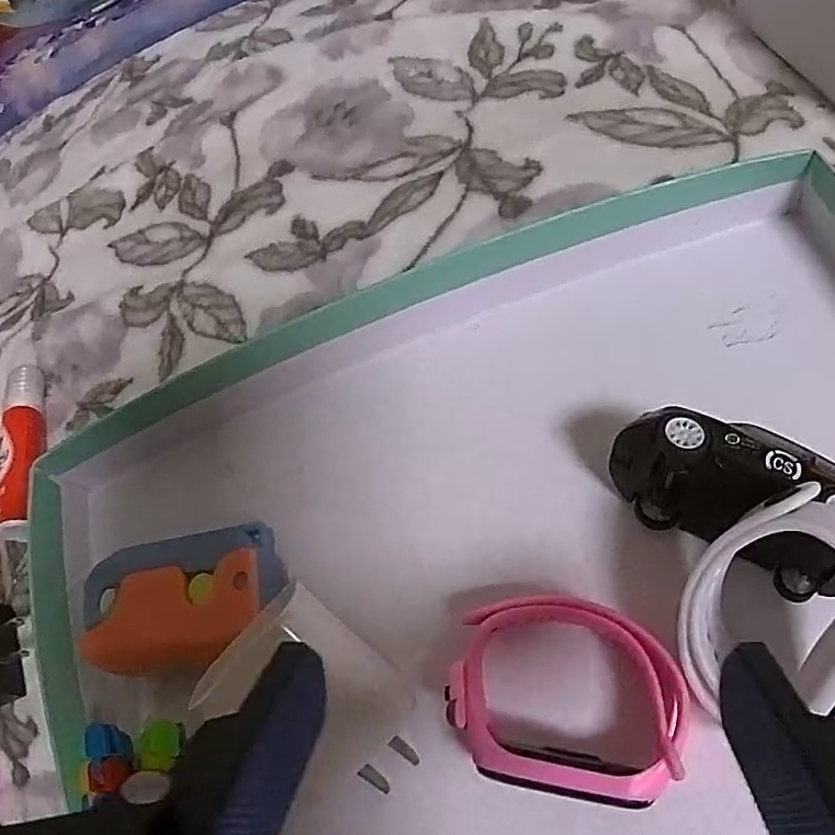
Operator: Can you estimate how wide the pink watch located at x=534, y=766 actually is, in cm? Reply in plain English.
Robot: Edge to edge, the pink watch located at x=534, y=766 spans 6.1 centimeters.
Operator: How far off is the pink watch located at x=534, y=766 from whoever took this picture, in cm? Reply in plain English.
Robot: The pink watch located at x=534, y=766 is at a depth of 15.0 centimeters.
